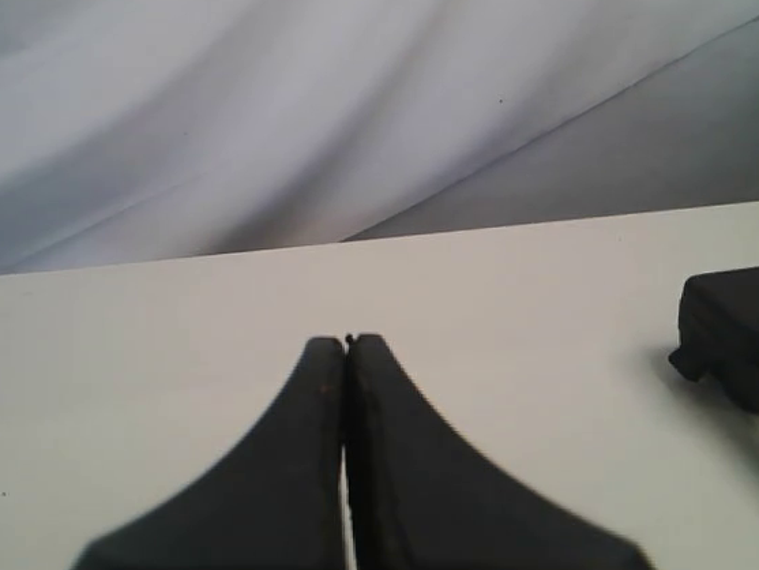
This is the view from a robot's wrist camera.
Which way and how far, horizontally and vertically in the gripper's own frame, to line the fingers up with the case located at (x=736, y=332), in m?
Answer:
right 0.233 m, down 0.124 m
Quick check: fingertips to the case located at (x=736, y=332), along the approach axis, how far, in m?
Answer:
~0.254 m
